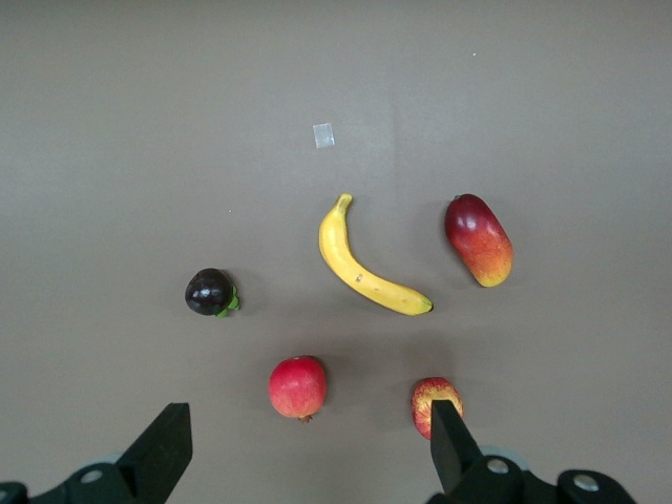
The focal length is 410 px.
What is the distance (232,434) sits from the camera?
0.60 meters

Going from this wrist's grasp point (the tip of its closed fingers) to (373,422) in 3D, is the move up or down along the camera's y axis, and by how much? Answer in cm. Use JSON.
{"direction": "down", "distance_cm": 17.5}

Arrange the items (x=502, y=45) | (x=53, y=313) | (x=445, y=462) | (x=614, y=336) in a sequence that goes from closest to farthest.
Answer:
(x=445, y=462) < (x=502, y=45) < (x=614, y=336) < (x=53, y=313)

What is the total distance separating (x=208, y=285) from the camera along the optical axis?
0.52 m

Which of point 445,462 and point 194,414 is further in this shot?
point 194,414

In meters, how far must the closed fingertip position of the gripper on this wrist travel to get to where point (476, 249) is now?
0.37

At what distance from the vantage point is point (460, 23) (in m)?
0.51

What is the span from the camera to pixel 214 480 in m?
0.61

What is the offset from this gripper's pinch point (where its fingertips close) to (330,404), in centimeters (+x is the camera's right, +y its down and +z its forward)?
(-0.3, 15.0, 41.7)

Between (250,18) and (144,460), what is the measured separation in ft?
1.81

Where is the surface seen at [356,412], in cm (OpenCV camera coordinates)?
(2.4, 22.2, 58.0)

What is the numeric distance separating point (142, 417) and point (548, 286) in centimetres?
61.2

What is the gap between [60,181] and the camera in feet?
1.86

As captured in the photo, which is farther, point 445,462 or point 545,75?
point 545,75

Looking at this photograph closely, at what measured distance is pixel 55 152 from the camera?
1.845 feet

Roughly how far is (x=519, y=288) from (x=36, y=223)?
68.1cm

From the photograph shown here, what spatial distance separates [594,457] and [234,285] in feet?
1.83

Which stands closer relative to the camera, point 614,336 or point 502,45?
point 502,45

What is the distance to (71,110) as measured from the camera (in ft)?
1.81

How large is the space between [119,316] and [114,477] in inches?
21.73

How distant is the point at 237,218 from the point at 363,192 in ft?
0.57

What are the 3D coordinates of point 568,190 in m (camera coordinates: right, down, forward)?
(0.296, -0.085, 0.522)

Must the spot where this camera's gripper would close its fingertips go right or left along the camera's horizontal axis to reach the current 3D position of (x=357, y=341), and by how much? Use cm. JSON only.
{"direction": "right", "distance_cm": 3.6}

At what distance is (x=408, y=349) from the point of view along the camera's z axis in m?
0.56

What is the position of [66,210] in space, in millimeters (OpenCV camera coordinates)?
(-386, -65, 572)

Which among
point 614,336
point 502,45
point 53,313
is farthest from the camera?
point 53,313

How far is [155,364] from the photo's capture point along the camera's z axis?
0.59 m
